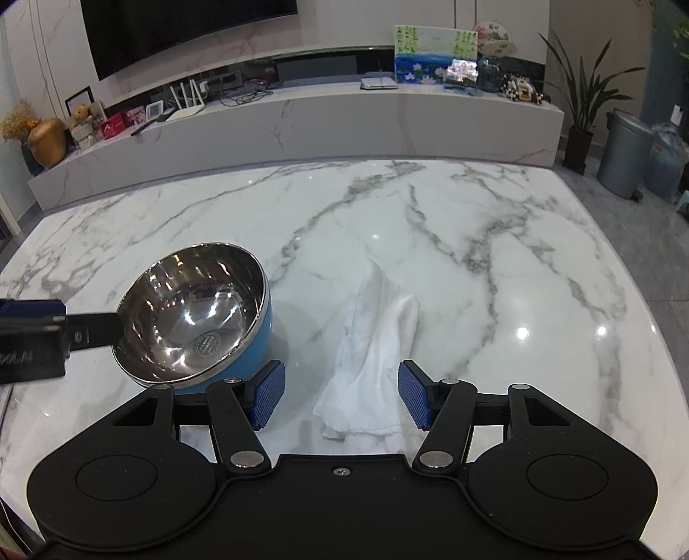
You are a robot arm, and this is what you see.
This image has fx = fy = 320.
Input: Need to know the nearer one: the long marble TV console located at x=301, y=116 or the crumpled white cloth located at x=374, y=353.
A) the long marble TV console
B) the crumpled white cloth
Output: B) the crumpled white cloth
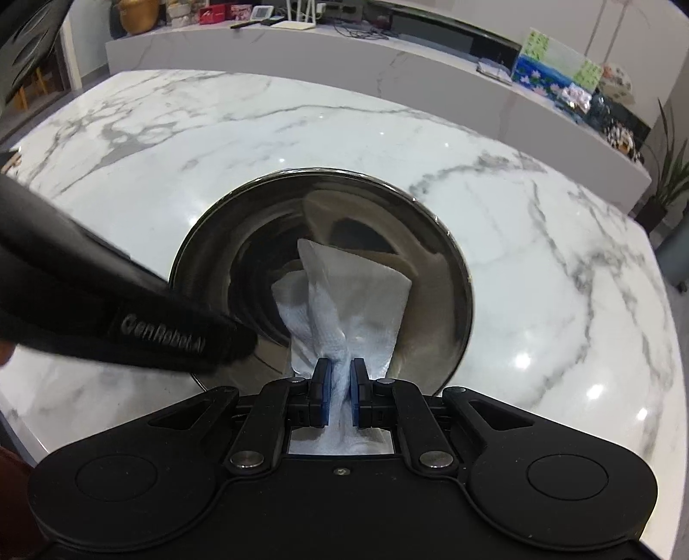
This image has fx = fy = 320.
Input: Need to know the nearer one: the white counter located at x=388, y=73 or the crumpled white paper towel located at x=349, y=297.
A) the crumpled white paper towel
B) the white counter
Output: A) the crumpled white paper towel
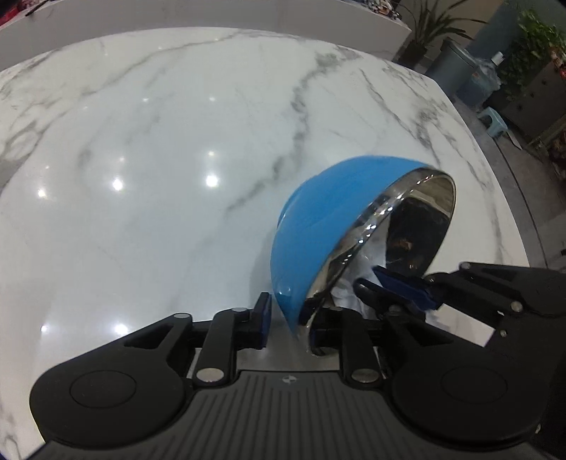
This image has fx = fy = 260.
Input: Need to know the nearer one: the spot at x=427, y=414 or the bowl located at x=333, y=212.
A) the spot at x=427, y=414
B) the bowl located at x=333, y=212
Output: A) the spot at x=427, y=414
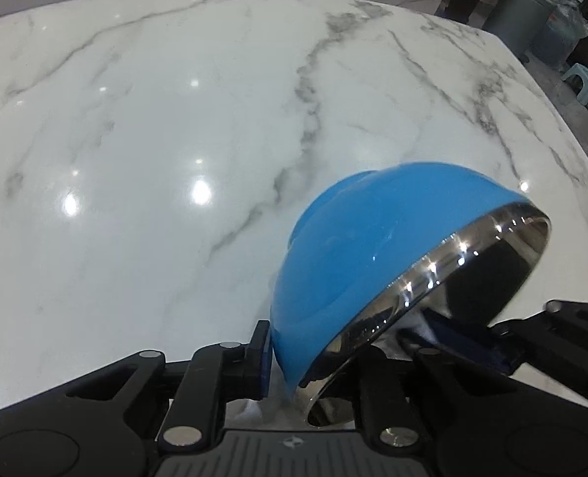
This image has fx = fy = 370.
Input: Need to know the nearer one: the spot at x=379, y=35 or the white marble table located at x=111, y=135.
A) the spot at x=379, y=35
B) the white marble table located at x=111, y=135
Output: B) the white marble table located at x=111, y=135
